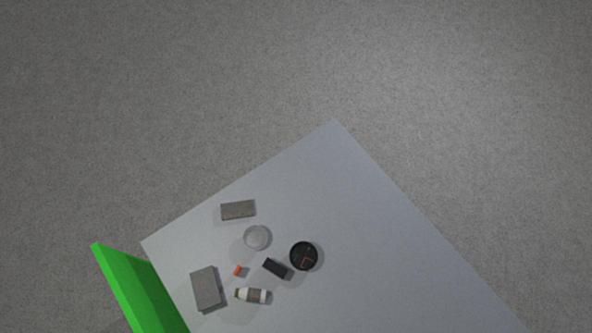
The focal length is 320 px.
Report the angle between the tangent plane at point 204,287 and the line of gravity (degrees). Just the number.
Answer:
90
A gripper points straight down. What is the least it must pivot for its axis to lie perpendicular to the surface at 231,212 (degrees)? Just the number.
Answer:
0
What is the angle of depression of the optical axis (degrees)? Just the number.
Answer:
66
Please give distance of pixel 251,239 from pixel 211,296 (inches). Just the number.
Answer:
9.2
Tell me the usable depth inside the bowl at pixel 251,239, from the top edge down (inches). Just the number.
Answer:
0.9
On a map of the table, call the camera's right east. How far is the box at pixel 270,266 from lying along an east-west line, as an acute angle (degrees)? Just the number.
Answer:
31
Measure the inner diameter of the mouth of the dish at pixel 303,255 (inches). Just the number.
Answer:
4.1
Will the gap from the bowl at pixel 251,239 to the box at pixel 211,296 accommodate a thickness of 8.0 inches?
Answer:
no
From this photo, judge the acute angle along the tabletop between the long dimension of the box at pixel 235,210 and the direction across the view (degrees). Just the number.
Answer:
10
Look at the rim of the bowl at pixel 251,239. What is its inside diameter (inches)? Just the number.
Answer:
3.4
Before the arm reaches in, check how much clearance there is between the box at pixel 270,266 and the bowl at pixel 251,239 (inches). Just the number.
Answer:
1.5
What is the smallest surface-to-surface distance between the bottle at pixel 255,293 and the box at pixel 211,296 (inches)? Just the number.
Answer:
1.6
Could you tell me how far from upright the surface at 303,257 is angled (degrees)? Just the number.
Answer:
90
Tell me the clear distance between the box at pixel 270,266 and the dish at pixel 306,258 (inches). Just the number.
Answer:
0.8
